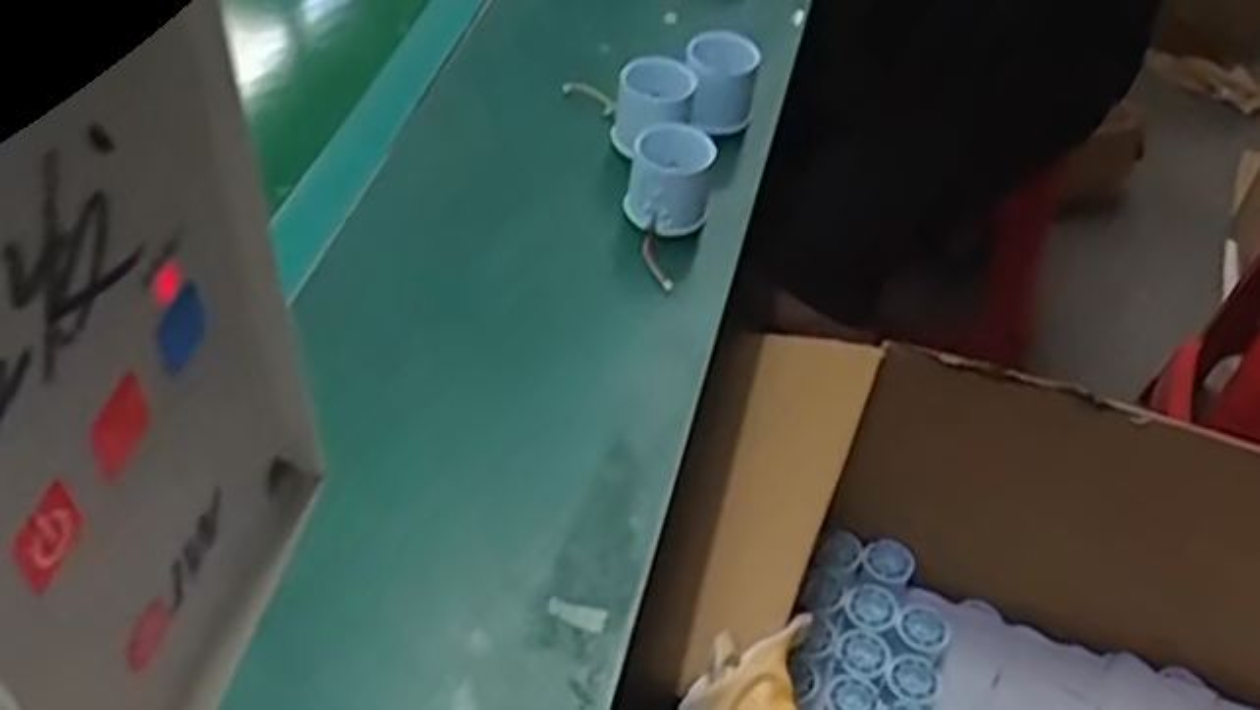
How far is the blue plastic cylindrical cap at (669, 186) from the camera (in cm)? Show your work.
Edge pixels: (681, 122), (659, 236)
Actual size ≈ 7.6 cm
Size in pixels = √((681 - 659)² + (236 - 122)²) = 116 px
Focal length ≈ 1180 px
Distance from the camera = focal length · actual size / size in pixels = 1180 · 7.6 / 116 = 77.3 cm
